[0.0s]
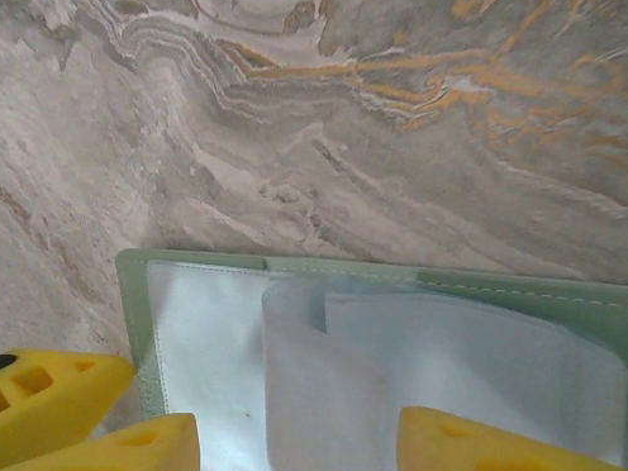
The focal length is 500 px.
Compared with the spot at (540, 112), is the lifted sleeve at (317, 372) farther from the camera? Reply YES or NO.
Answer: YES
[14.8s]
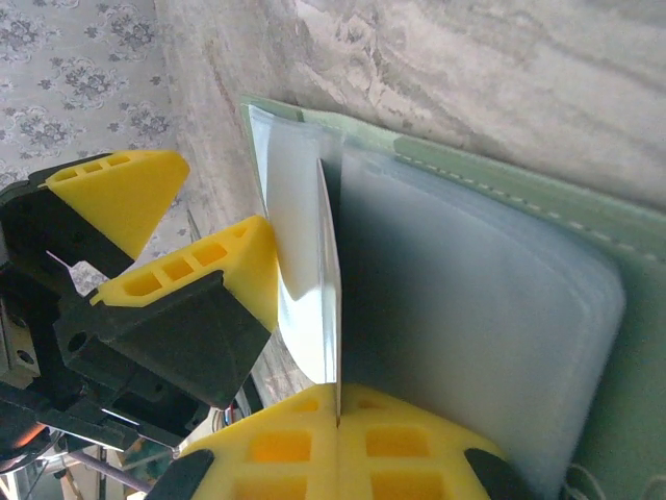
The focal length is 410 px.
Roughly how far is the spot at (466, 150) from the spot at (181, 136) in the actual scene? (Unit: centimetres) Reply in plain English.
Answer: The straight-line distance between the spot at (466, 150) and the spot at (181, 136) is 49.1cm.
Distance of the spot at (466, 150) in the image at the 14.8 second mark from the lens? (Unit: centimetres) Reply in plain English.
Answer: Along the camera's viewing axis, the spot at (466, 150) in the image at the 14.8 second mark is 6.5cm out.
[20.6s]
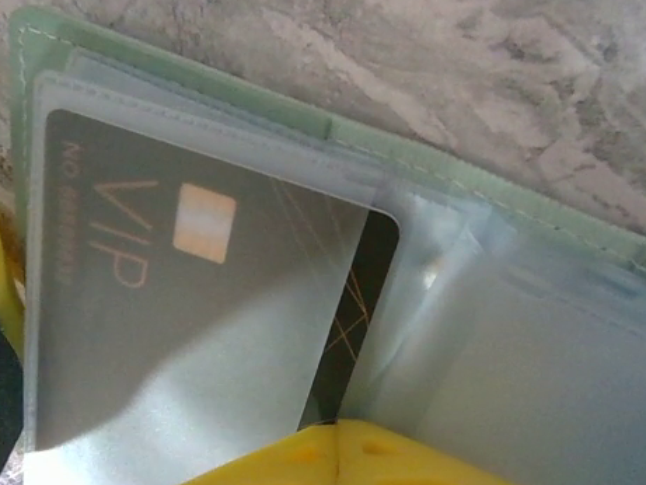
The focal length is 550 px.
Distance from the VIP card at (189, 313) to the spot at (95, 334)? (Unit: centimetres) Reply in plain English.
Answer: The estimated distance from the VIP card at (189, 313) to the spot at (95, 334) is 2.3cm.
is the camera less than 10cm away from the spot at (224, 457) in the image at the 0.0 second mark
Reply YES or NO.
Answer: NO
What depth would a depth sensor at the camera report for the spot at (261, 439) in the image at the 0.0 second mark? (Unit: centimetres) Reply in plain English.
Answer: Looking through the camera, the spot at (261, 439) in the image at the 0.0 second mark is about 15.2cm away.
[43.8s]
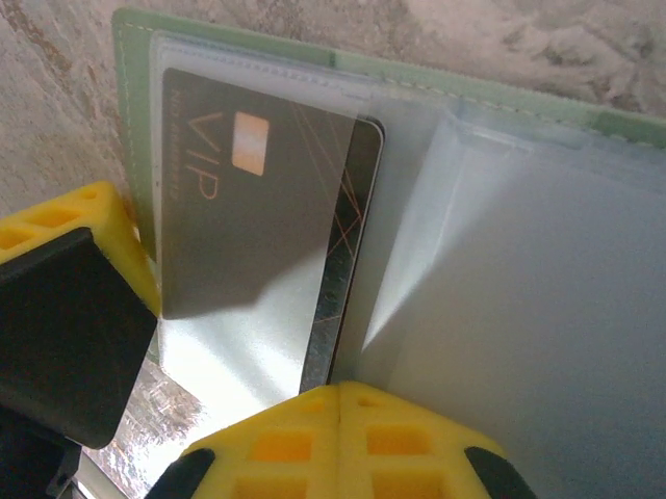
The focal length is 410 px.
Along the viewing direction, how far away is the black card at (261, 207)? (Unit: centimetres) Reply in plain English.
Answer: The distance between the camera and the black card at (261, 207) comes out to 9.2cm.
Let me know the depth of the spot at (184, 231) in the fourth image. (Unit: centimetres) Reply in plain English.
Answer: Looking through the camera, the spot at (184, 231) in the fourth image is about 10.8cm away.
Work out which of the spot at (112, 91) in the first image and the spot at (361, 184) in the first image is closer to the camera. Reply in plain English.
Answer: Out of the spot at (112, 91) in the first image and the spot at (361, 184) in the first image, closest to the camera is the spot at (361, 184) in the first image.
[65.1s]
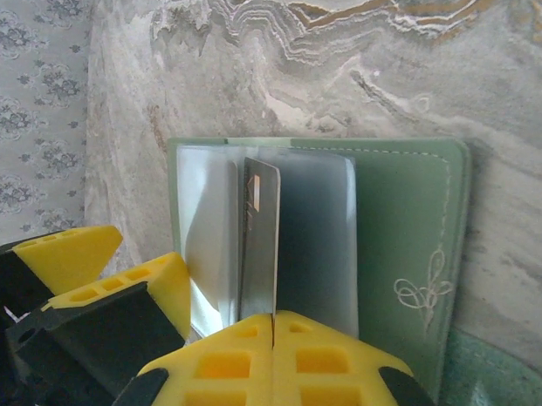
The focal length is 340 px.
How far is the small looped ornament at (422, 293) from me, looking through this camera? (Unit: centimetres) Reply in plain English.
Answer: The range from the camera to the small looped ornament at (422, 293) is 8.0cm.
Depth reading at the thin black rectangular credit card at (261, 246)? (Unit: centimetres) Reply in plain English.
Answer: In camera coordinates, the thin black rectangular credit card at (261, 246) has a depth of 10.4cm.
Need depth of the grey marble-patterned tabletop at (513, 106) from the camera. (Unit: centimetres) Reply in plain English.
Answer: The distance between the camera and the grey marble-patterned tabletop at (513, 106) comes out to 6.6cm.
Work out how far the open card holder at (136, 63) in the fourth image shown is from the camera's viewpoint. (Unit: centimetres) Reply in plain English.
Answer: The range from the camera to the open card holder at (136, 63) in the fourth image shown is 10.3cm.
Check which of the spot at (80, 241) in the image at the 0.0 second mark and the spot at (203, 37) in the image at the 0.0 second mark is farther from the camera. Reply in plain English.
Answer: Comparing how far the spot at (80, 241) in the image at the 0.0 second mark and the spot at (203, 37) in the image at the 0.0 second mark are from the camera, the farther is the spot at (80, 241) in the image at the 0.0 second mark.
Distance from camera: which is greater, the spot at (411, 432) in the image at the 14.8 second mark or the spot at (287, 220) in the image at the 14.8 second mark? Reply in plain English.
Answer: Comparing how far the spot at (411, 432) in the image at the 14.8 second mark and the spot at (287, 220) in the image at the 14.8 second mark are from the camera, the farther is the spot at (287, 220) in the image at the 14.8 second mark.
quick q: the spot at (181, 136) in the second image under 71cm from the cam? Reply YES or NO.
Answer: YES
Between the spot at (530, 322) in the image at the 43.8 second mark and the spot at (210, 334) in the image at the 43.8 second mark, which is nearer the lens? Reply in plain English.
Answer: Measured from the camera, the closer of the spot at (210, 334) in the image at the 43.8 second mark and the spot at (530, 322) in the image at the 43.8 second mark is the spot at (530, 322) in the image at the 43.8 second mark.
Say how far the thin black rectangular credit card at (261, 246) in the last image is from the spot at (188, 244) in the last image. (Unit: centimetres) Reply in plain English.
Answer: As the crow flies, the thin black rectangular credit card at (261, 246) in the last image to the spot at (188, 244) in the last image is 8.5cm.
